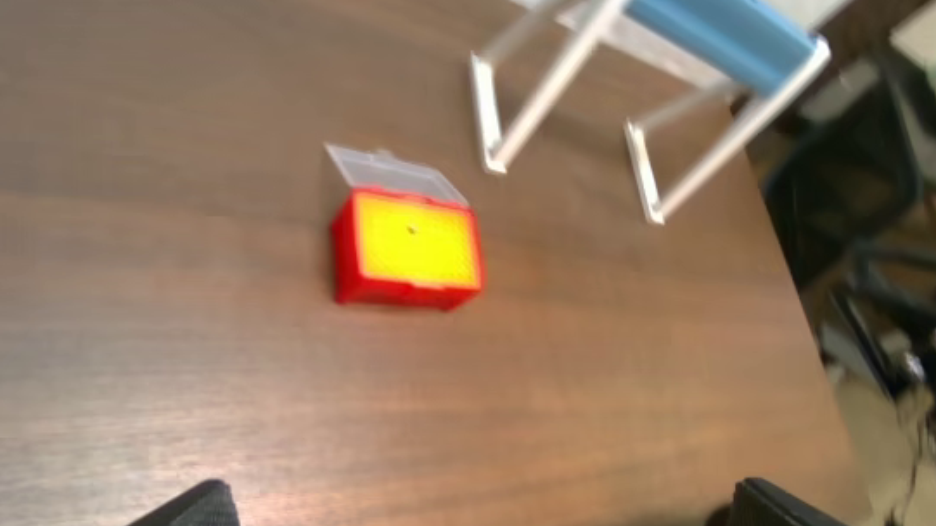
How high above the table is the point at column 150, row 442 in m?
roughly 0.000m
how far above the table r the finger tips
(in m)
roughly 0.352m
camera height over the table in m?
roughly 0.437m
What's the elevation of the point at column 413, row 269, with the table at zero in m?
roughly 0.056m
